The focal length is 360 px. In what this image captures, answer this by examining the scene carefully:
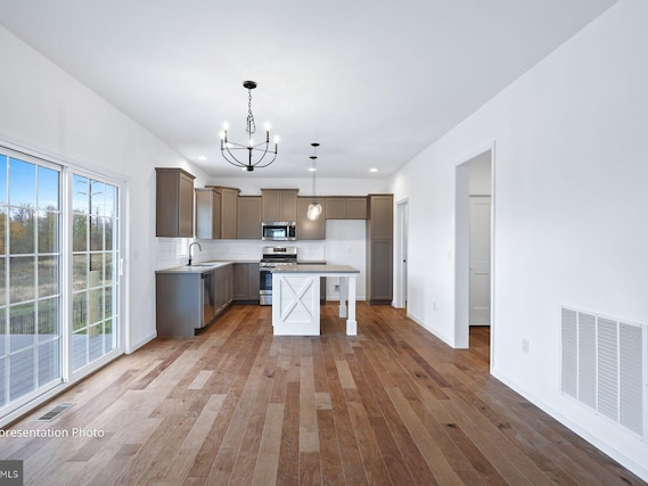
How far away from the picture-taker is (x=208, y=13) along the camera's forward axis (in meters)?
2.22

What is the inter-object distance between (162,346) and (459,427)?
351cm

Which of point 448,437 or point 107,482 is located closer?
point 107,482

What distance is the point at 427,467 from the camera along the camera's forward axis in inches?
84.2

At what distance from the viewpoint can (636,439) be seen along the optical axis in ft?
7.00

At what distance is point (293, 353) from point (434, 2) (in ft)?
11.8

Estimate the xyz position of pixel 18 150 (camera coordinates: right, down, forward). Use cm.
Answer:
(-225, -68, 256)

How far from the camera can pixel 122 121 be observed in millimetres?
3943

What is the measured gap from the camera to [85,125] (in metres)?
3.29

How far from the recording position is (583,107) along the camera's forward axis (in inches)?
99.7

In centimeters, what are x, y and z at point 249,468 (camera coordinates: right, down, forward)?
(-43, 130, 207)

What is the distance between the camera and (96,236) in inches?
142

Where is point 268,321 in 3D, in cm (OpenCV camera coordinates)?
(-94, 130, 596)

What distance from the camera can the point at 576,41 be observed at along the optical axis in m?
2.58

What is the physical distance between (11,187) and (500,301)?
4.24 metres

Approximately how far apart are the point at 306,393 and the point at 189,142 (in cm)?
386

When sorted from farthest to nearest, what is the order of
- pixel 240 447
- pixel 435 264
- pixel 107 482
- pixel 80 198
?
pixel 435 264 → pixel 80 198 → pixel 240 447 → pixel 107 482

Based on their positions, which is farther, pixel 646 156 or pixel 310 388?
pixel 310 388

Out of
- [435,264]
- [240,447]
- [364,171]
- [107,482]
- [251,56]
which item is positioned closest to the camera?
[107,482]

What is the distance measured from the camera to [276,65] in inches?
114

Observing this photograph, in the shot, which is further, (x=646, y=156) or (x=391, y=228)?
(x=391, y=228)

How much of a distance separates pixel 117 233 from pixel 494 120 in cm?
420

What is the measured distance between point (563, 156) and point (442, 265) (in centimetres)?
243
